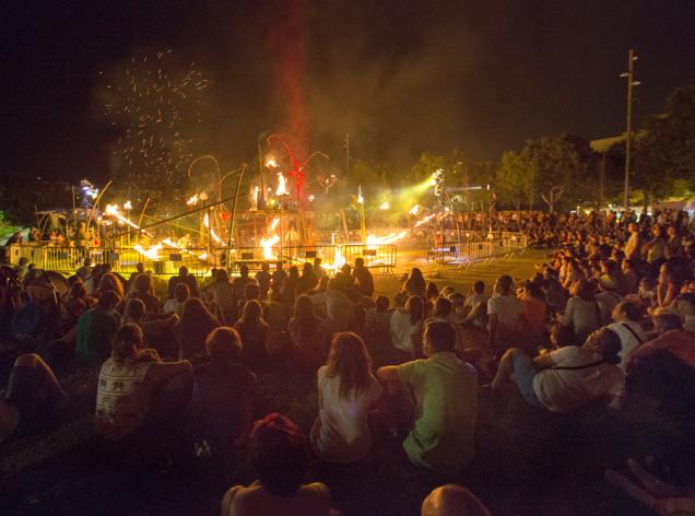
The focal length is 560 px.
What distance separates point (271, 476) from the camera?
9.03 feet

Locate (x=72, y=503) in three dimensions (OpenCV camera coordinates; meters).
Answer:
(-2.34, 2.09, 4.74)

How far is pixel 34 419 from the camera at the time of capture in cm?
604

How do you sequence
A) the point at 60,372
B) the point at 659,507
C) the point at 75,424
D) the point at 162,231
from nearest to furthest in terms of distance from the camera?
the point at 659,507, the point at 75,424, the point at 60,372, the point at 162,231

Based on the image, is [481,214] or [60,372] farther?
[481,214]

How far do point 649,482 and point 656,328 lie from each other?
8.40ft

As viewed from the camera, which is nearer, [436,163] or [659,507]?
[659,507]

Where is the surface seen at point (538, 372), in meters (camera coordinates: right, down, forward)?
(2.04, 1.22, 5.96)

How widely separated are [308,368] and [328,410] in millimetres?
2788

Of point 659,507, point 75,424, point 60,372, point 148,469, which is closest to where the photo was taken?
point 659,507

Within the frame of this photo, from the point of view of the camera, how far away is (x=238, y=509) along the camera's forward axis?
109 inches

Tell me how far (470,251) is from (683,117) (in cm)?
2308

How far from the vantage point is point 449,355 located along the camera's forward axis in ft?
15.5

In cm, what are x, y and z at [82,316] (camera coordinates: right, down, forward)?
(-361, 80, 758)

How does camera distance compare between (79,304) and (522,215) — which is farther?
(522,215)

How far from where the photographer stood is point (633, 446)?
5.66 m

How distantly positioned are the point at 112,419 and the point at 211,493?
3.92 feet

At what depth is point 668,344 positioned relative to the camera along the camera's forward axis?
5.60 metres

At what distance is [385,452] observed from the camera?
5.40 metres

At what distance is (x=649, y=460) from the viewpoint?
497cm

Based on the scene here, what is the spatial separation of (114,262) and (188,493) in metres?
16.2

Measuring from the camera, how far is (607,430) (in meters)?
5.95

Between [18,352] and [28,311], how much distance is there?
0.65 metres
